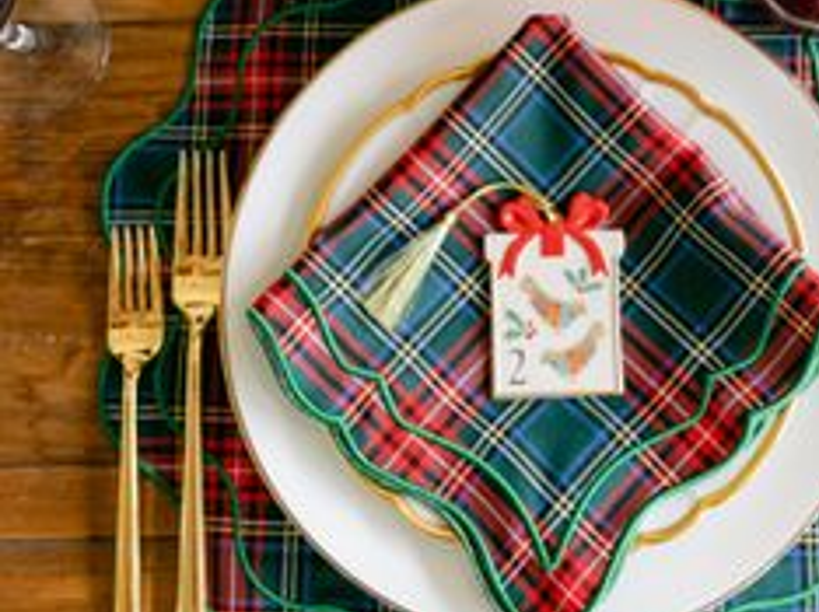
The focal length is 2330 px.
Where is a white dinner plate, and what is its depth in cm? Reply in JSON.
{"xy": [362, 159], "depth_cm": 99.2}
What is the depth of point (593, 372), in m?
0.963
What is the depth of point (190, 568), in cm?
96.8
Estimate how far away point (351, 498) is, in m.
0.958
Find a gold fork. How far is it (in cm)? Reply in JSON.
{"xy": [197, 316], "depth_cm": 98.9}
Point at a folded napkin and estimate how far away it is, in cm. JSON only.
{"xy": [435, 358], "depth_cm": 96.6}
